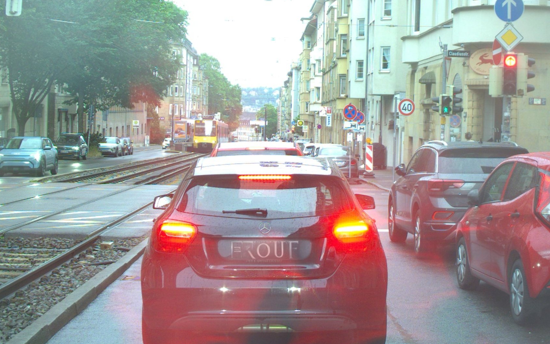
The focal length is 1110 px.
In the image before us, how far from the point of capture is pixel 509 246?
32.6 feet

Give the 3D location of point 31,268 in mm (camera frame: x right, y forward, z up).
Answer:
(-3090, 14109, -1210)

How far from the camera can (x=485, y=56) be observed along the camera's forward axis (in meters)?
34.7

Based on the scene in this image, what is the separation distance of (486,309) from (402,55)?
154 ft

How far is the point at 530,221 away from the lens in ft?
30.6

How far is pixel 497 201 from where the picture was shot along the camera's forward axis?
36.8 feet

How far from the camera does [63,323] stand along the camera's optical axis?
8.88 m

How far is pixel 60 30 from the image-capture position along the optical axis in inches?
2131

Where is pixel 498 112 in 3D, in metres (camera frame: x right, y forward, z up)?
(7.18, 35.58, 1.88)

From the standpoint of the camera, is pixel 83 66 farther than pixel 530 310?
Yes

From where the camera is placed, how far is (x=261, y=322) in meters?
7.49

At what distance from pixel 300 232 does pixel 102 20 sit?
4878 cm

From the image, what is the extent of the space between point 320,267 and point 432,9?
136 feet

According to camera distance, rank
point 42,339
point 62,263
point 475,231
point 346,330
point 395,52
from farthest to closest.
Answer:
point 395,52 → point 62,263 → point 475,231 → point 42,339 → point 346,330

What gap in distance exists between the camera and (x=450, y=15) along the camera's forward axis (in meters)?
42.4

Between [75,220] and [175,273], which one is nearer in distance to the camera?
[175,273]

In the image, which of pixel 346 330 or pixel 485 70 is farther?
pixel 485 70

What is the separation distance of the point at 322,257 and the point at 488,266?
3519 mm

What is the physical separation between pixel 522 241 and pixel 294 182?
2.58 metres

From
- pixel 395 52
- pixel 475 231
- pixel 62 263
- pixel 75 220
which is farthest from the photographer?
pixel 395 52

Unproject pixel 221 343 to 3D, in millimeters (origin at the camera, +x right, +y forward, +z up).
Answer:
(-370, 7679, -1177)

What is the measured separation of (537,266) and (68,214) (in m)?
13.6

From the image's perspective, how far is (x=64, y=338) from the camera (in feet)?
28.0
